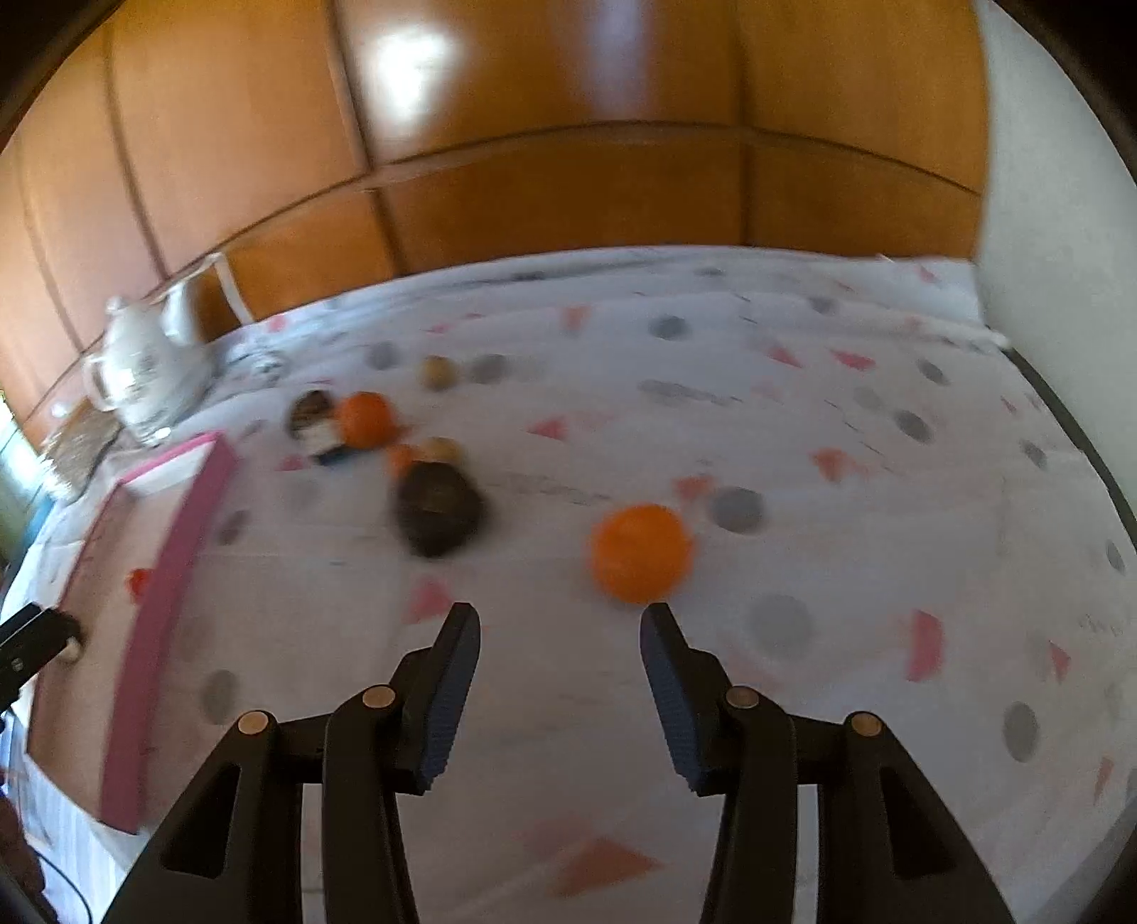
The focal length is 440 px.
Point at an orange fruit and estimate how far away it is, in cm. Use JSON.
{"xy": [642, 553], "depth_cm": 15.9}
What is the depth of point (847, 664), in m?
0.14
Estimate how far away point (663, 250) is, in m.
0.39
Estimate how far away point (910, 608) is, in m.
0.15
